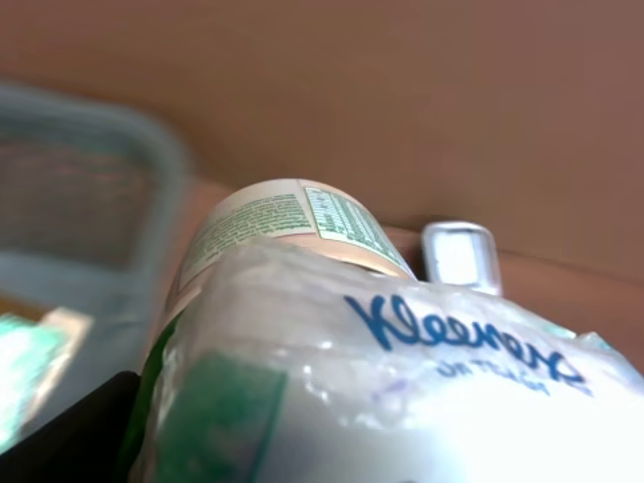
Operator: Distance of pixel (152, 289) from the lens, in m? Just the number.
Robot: 0.280
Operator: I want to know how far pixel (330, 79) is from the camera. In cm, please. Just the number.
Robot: 49.2
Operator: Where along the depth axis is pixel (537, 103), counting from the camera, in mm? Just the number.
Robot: 480
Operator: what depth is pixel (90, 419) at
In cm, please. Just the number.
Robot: 6.9
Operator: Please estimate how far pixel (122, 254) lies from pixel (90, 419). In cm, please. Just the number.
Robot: 45.9
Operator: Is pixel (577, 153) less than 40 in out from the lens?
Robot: Yes.
